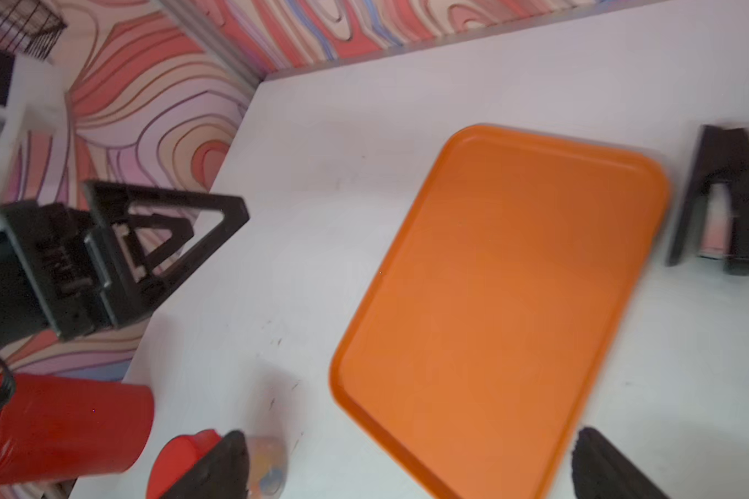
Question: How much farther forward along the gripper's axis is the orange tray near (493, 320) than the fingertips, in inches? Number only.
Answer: 8.1

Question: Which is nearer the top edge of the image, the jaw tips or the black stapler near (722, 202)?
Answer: The black stapler near (722, 202).

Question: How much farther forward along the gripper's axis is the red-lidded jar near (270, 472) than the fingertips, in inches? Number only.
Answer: 6.6

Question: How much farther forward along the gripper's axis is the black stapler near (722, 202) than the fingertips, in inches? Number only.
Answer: 7.3

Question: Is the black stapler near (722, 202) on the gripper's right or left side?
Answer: right

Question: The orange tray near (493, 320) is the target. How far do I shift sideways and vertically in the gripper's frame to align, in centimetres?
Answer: 6.9 to the right / 12.2 down

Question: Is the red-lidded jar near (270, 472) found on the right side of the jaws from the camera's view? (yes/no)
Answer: No.

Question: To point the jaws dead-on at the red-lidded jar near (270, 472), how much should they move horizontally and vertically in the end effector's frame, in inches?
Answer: 5.7 to the left / 10.6 down

